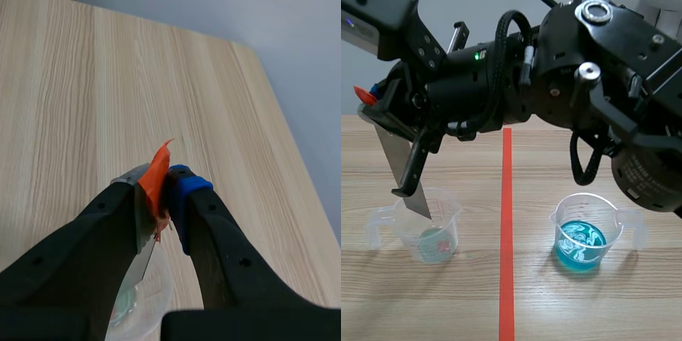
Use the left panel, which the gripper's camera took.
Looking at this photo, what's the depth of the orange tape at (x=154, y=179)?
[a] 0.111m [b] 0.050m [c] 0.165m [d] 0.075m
a

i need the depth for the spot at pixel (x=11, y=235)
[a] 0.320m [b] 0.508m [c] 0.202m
a

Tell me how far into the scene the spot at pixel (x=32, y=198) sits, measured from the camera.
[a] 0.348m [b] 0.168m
a

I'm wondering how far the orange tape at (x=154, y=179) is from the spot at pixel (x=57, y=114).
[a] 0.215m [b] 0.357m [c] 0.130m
b

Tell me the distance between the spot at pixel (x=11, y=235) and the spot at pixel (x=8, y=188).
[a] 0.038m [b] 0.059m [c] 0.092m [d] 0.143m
b

